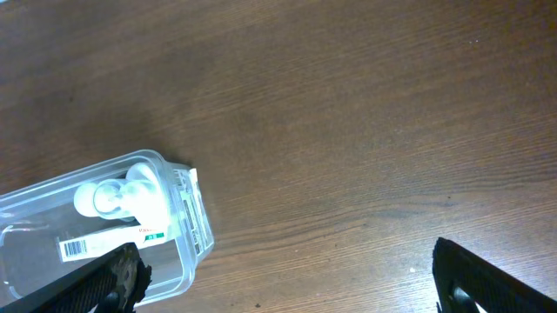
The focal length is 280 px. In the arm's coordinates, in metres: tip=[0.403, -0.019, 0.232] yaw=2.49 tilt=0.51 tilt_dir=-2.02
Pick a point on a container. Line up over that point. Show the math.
Container: at (41, 220)
Spot straight below the gripper: (298, 199)
Gap right in the picture ~ -0.341 m
Gap up in the picture ~ -0.035 m
Picture right, in the arm's axes = (cos(yaw), sin(yaw)) = (cos(2.49), sin(2.49)) = (-0.795, 0.606)
Picture up, in the arm's axes = (-sin(yaw), cos(yaw)) = (-0.606, -0.795)
Move = gap right * picture right + gap up * picture up = -0.341 * (-0.795, 0.606) + (-0.035) * (-0.606, -0.795) = (0.292, -0.179) m
Goal = tip + move = (0.403, -0.019) + (0.292, -0.179) = (0.695, -0.198) m
Length of the move = sqrt(0.292**2 + (-0.179)**2) = 0.342 m
Lined up to begin with (within 0.02 m)? 0.342 >= 0.02, so no
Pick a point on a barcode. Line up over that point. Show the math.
Barcode: at (76, 247)
Spot straight below the gripper: (298, 199)
Gap right in the picture ~ -0.240 m
Gap up in the picture ~ -0.053 m
Picture right, in the arm's axes = (cos(yaw), sin(yaw)) = (cos(2.49), sin(2.49)) = (-0.795, 0.606)
Picture up, in the arm's axes = (-sin(yaw), cos(yaw)) = (-0.606, -0.795)
Move = gap right * picture right + gap up * picture up = -0.240 * (-0.795, 0.606) + (-0.053) * (-0.606, -0.795) = (0.223, -0.103) m
Goal = tip + move = (0.403, -0.019) + (0.223, -0.103) = (0.626, -0.122) m
Length of the move = sqrt(0.223**2 + (-0.103)**2) = 0.246 m
Lined up to begin with (within 0.02 m)? 0.246 >= 0.02, so no
